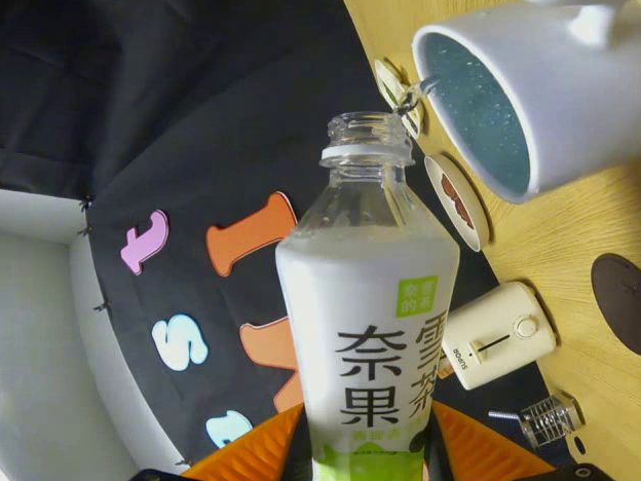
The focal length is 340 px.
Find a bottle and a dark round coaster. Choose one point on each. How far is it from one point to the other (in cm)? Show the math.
Bottle: at (366, 254), depth ~ 8.2 cm
Dark round coaster: at (627, 295), depth ~ 17.0 cm
Offset in the image plane ~ 17.1 cm
Depth offset = 17.0 - 8.2 = 8.8 cm
Straight-line distance = sqrt(offset in the image plane**2 + depth offset**2) = sqrt(17.1**2 + 8.8**2) = 19.2 cm
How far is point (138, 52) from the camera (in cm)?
66.3
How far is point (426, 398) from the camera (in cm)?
10.8
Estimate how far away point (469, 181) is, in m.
0.420
